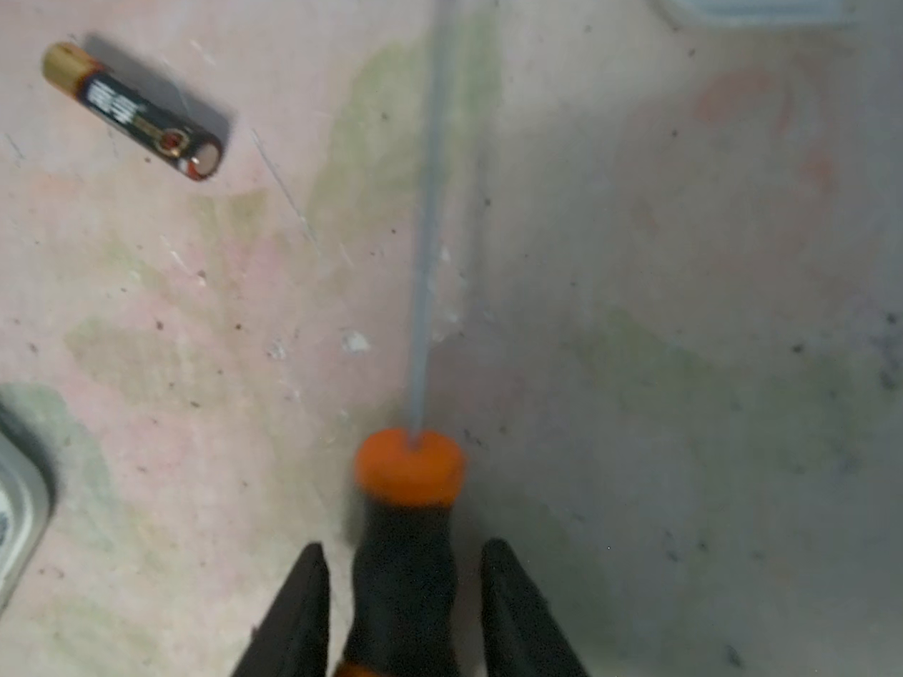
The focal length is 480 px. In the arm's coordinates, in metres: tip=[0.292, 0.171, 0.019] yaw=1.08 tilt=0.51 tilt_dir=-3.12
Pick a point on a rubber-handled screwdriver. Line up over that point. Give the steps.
Rubber-handled screwdriver: at (398, 662)
Spot straight below the gripper: (393, 568)
Gap right in the picture ≈ 0.004 m
Gap up in the picture ≈ -0.007 m
Picture right, in the arm's axes = (cos(yaw), sin(yaw)) = (cos(1.08), sin(1.08)) = (0.471, 0.882)
Picture up, in the arm's axes = (-sin(yaw), cos(yaw)) = (-0.882, 0.471)
Move = gap right · picture right + gap up · picture up = 0.004 · (0.471, 0.882) + (-0.007) · (-0.882, 0.471) = (0.008, 0.000) m
Goal = tip + move = (0.292, 0.171) + (0.008, 0.000) = (0.300, 0.171) m
Length of the move = √(0.008² + 0.000²) = 0.008 m
Lined up before the move (within 0.02 m)? 0.008 < 0.02, so yes
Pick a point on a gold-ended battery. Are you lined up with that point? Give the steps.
Gold-ended battery: at (169, 135)
Spot straight below the gripper: (393, 568)
Gap right in the picture ≈ -0.047 m
Gap up in the picture ≈ 0.080 m
Picture right, in the arm's axes = (cos(yaw), sin(yaw)) = (cos(1.08), sin(1.08)) = (0.471, 0.882)
Picture up, in the arm's axes = (-sin(yaw), cos(yaw)) = (-0.882, 0.471)
Move = gap right · picture right + gap up · picture up = -0.047 · (0.471, 0.882) + 0.080 · (-0.882, 0.471) = (-0.093, -0.004) m
Goal = tip + move = (0.292, 0.171) + (-0.093, -0.004) = (0.199, 0.167) m
Length of the move = √((-0.093)² + (-0.004)²) = 0.093 m
Lined up (within 0.02 m)? 0.093 ≥ 0.02, so no
